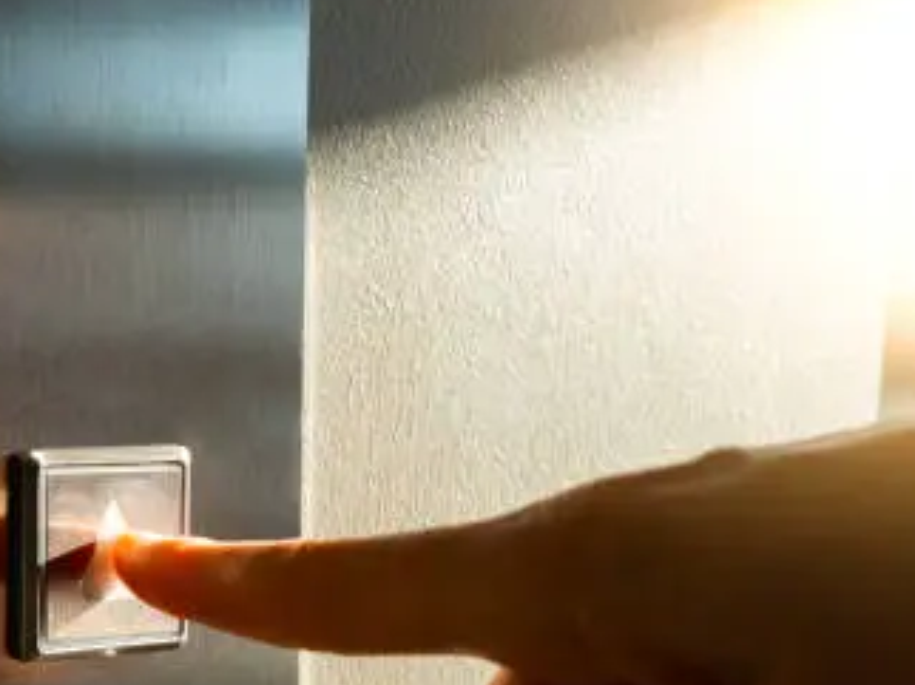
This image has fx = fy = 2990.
please estimate depth for the up button at pixel (80, 547)
Round it. -> 53 cm
The up button at pixel (80, 547) less wide than 6 cm? -> Yes
